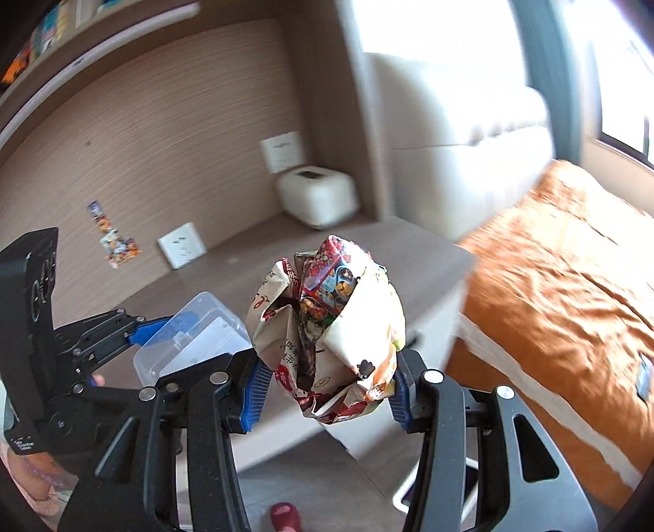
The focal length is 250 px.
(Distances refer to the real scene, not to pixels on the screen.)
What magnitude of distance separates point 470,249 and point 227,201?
2.196ft

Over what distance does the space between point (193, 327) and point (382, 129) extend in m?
0.416

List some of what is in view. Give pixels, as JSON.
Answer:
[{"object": "red slipper", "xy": [285, 515]}, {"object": "white bin", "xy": [469, 483]}, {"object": "crumpled snack bag", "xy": [327, 327]}]

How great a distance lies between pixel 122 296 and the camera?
468mm

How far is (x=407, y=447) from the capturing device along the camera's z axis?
74.5 centimetres

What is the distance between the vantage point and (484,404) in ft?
0.213

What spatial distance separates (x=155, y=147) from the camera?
38.4 centimetres

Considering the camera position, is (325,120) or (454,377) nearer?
(325,120)

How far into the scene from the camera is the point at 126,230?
0.419 m

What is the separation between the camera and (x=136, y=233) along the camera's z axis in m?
0.437

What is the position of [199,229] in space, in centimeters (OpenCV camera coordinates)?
(-28.9, -9.1, 52.0)

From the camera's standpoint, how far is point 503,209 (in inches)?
30.53

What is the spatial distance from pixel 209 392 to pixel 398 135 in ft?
2.174

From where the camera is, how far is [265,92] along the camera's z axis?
44.8 cm

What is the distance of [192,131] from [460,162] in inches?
26.73

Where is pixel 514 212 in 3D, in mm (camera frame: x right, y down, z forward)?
(767, -233, 798)

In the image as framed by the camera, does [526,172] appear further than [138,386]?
Yes

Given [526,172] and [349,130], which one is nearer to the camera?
[349,130]
